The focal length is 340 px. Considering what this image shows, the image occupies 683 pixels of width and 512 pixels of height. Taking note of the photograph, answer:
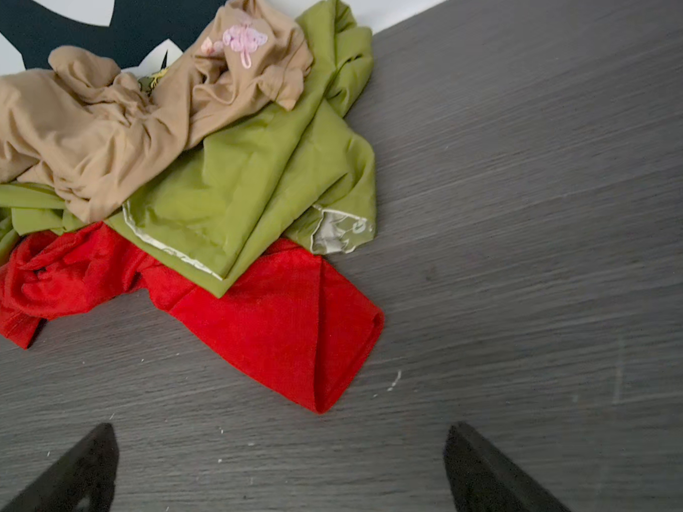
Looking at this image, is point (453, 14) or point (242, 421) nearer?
point (242, 421)

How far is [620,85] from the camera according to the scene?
237 mm

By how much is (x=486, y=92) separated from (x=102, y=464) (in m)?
0.296

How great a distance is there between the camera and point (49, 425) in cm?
23.1

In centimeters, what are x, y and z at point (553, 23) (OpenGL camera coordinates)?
(15.6, 16.4, -27.9)

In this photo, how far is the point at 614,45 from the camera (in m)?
0.254

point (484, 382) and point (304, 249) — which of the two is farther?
point (304, 249)

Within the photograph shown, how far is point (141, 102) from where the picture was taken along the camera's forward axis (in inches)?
11.91

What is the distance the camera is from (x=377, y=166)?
25.9 centimetres

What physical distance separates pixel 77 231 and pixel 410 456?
0.915ft

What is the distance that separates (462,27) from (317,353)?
28.9cm

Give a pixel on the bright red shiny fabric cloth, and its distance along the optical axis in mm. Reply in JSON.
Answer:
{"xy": [277, 323], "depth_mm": 208}

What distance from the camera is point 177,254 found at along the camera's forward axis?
0.209 metres

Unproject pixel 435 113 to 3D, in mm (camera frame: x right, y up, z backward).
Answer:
(69, 102, -269)

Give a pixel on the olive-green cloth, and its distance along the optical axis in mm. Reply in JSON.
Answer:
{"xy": [256, 176], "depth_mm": 218}

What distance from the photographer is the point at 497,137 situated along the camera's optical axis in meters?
0.243

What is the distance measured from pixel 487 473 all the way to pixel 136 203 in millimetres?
236

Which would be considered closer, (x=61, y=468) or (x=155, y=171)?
(x=61, y=468)

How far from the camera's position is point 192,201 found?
22.0 centimetres
